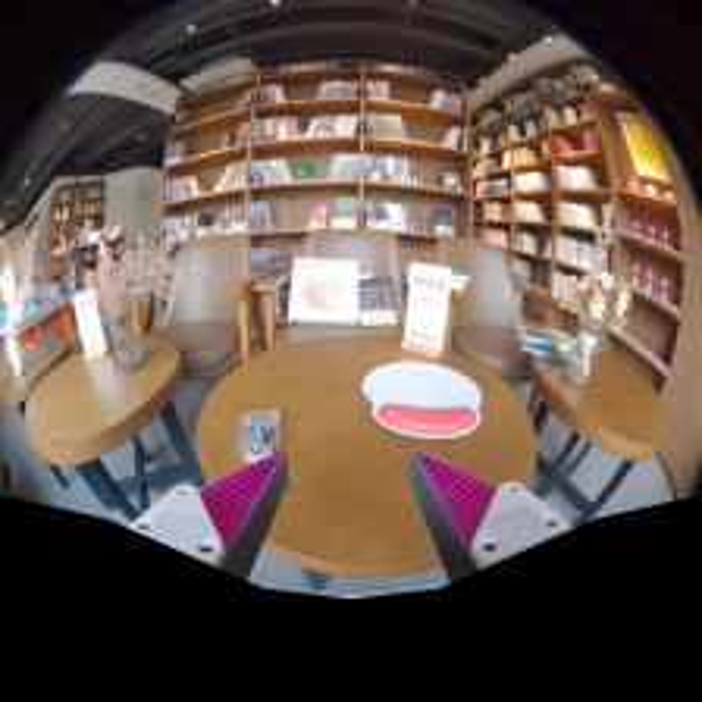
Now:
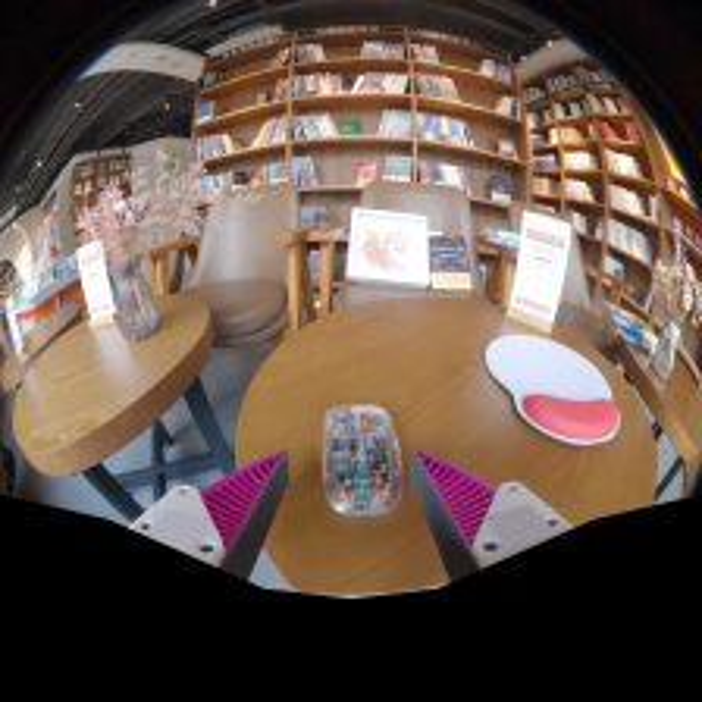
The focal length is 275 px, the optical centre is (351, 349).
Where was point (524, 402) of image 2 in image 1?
[380, 410]
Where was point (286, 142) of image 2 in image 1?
[245, 187]
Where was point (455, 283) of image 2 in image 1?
[382, 319]
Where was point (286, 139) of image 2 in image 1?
[245, 184]
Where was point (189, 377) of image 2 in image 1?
[167, 398]
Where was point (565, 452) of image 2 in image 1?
[406, 443]
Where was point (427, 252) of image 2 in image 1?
[357, 293]
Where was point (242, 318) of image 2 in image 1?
[205, 355]
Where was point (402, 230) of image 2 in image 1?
[336, 275]
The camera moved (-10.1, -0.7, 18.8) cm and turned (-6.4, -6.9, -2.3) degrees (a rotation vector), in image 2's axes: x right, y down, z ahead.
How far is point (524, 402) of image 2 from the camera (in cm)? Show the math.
Match in image 1: (380, 410)
Lens distortion: too large to triangulate
Depth ≈ 26.7 cm
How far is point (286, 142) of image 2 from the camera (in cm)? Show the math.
Match in image 1: (245, 187)
Lens distortion: too large to triangulate
Depth ≈ 147.6 cm
